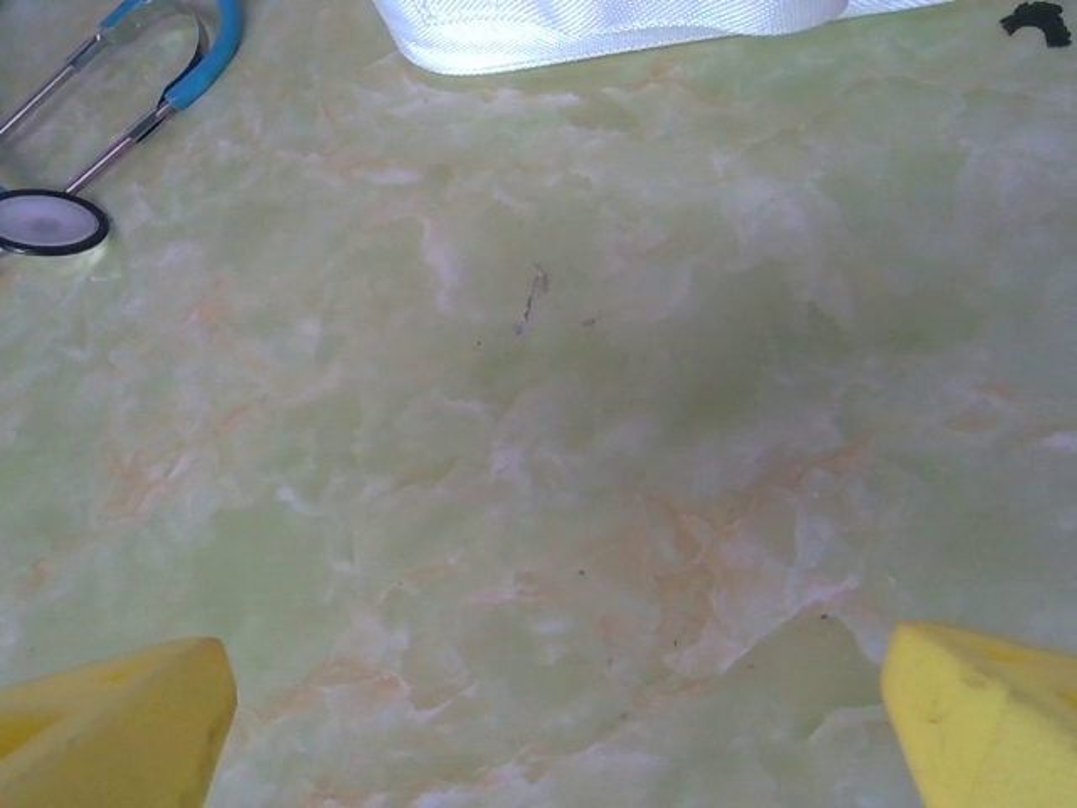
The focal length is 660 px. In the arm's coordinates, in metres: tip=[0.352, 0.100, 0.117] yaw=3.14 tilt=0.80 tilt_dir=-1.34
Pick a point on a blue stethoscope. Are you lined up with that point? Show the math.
Blue stethoscope: at (42, 223)
Where the gripper would land if lowered vertically: (643, 647)
Error right in the image: about -0.236 m
Error up in the image: about 0.173 m
Image right, in the arm's axes = (cos(yaw), sin(yaw)) = (cos(3.14), sin(3.14)) = (-1.000, 0.002)
Image up, in the arm's axes = (-sin(yaw), cos(yaw)) = (-0.002, -1.000)
Move = error right * image right + error up * image up = -0.236 * (-1.000, 0.002) + 0.173 * (-0.002, -1.000) = (0.236, -0.173) m
Target = tip + move = (0.352, 0.100) + (0.236, -0.173) = (0.588, -0.073) m
Distance to move = sqrt(0.236^2 + (-0.173)^2) = 0.293 m
Lined up (within 0.02 m)? 0.293 >= 0.02, so no
